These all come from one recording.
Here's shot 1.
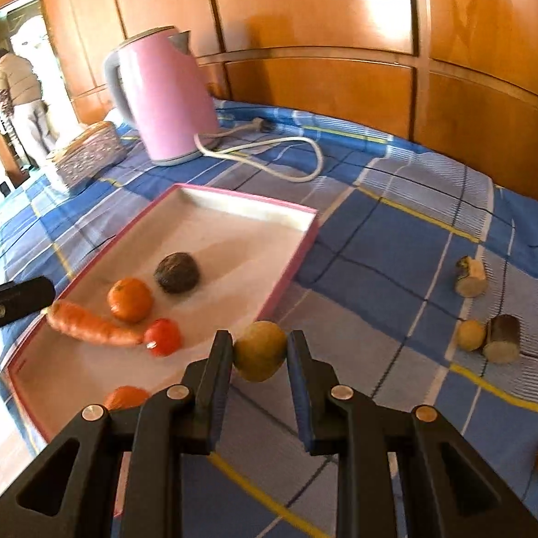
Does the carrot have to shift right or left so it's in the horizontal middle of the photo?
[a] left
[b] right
b

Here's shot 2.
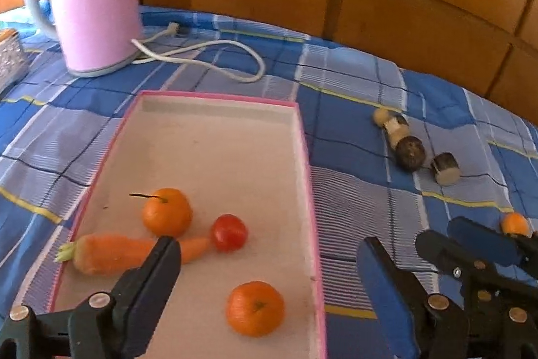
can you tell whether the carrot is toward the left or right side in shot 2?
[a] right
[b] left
b

